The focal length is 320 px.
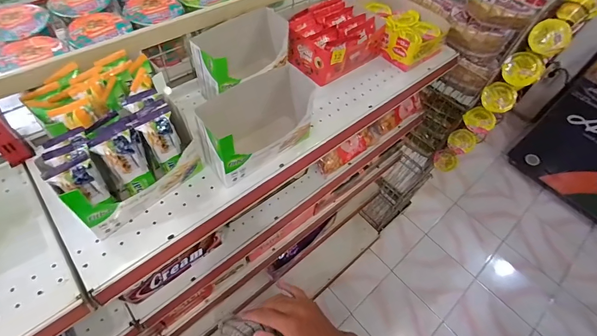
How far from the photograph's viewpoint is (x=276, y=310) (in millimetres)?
454

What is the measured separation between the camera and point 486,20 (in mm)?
747

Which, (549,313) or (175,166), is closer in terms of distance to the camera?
(175,166)

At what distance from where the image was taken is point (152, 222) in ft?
1.56

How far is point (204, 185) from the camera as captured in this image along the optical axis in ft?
1.72

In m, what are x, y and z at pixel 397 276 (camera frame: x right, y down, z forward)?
(0.475, 0.519, 1.552)

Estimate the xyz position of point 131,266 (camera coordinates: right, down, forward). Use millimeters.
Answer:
(-234, 138, 447)

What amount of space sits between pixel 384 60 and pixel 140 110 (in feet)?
1.79

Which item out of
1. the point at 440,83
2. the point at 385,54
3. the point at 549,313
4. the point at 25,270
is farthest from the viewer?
the point at 549,313

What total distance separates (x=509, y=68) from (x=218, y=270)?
0.79 m

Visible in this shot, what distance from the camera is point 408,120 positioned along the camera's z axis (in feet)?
2.97

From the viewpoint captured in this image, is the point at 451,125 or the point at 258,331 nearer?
the point at 258,331

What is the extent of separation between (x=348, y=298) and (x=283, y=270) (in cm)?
55.7

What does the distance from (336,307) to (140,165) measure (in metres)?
1.25

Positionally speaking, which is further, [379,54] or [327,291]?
[327,291]

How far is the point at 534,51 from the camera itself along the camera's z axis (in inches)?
26.85

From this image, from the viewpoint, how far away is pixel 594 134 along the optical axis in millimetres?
1538

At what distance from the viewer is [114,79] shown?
46.7cm

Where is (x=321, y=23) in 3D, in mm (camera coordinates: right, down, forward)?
(53, -329, 719)

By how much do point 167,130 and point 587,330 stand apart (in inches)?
72.83

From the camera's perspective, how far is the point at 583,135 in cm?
158.0

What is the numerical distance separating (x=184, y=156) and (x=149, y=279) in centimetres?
27.1

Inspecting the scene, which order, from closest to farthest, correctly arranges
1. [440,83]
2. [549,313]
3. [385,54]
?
1. [385,54]
2. [440,83]
3. [549,313]
